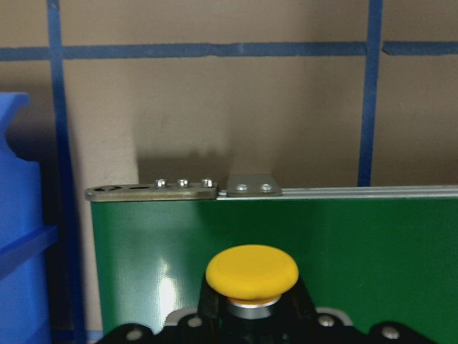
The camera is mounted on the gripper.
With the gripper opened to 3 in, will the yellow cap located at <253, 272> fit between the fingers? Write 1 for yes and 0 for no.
1
